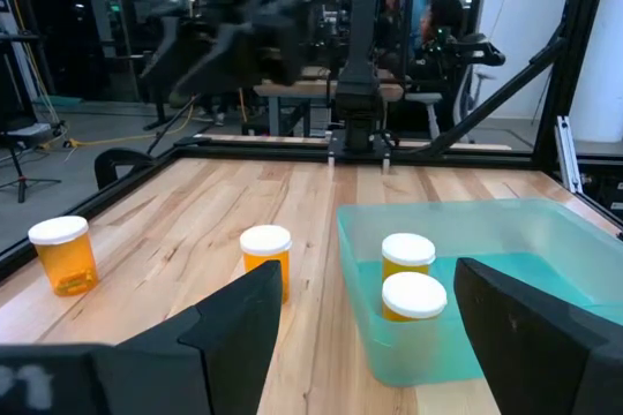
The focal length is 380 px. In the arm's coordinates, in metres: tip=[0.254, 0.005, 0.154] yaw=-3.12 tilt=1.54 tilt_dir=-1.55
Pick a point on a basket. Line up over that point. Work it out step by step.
Basket: at (613, 287)
Spot straight below the gripper: below the picture
Gap right in the picture ≈ 0.259 m
Gap up in the picture ≈ 0.208 m
Picture right, in the arm's axes = (cos(yaw), sin(yaw)) = (cos(-3.12), sin(-3.12)) = (-1.000, -0.022)
Picture up, in the arm's axes = (-sin(yaw), cos(yaw)) = (0.022, -1.000)
Move = gap right × picture right + gap up × picture up = 0.259 × (-1.000, -0.022) + 0.208 × (0.022, -1.000) = (-0.254, -0.214) m
Goal = tip + move = (0.254, 0.005) + (-0.254, -0.214) = (0.000, -0.209) m
Distance to move = √((-0.254)² + (-0.214)²) = 0.332 m
Already lined up (within 0.02 m)? 0.332 ≥ 0.02, so no
